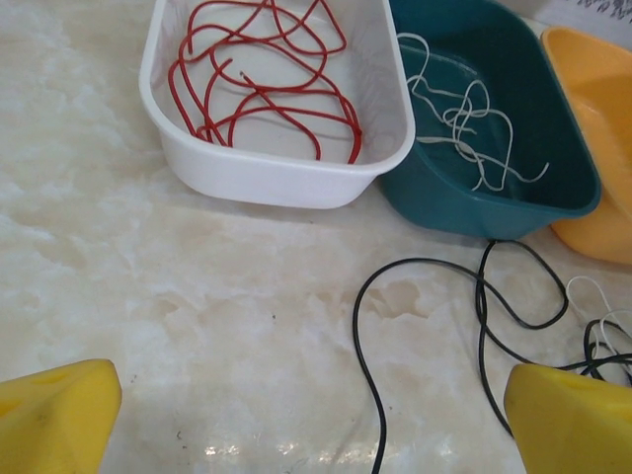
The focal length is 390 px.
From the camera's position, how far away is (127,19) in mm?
308

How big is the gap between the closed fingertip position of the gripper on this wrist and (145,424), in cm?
13.9

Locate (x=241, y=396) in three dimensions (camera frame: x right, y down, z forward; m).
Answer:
(-0.037, 0.084, 0.209)

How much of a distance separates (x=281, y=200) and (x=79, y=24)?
213mm

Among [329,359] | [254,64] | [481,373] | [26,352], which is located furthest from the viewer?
[254,64]

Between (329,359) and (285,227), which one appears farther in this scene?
(285,227)

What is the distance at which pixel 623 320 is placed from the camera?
0.322 m

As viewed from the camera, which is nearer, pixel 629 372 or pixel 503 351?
pixel 503 351

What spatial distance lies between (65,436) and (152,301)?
0.147m

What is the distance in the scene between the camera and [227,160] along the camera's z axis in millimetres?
200

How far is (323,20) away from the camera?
1.198ft

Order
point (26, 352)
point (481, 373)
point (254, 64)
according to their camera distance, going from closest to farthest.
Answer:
point (26, 352)
point (481, 373)
point (254, 64)

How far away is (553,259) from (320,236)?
21.0 cm

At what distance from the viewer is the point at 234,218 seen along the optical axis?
25.6 centimetres

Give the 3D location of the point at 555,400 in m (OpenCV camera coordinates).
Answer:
(0.049, 0.032, 0.077)

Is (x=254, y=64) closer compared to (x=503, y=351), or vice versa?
(x=503, y=351)

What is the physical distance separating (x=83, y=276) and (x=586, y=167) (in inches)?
13.91

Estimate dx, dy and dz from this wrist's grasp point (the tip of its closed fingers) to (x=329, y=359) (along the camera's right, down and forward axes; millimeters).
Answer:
(11, 37, 139)

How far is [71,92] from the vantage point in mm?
263

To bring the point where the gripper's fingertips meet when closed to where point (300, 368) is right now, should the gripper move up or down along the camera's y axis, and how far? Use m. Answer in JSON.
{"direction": "down", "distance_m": 0.040}

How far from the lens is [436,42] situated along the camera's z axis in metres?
0.398

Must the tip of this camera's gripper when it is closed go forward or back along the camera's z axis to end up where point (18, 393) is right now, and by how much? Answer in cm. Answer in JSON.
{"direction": "back", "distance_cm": 2.0}

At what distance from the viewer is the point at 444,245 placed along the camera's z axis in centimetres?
30.0

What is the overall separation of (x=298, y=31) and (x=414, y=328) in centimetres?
27.9

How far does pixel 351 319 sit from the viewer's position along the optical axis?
0.817 ft

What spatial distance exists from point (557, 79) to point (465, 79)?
9.1cm

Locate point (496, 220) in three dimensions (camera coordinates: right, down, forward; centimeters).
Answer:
(12.9, -1.4, 26.8)
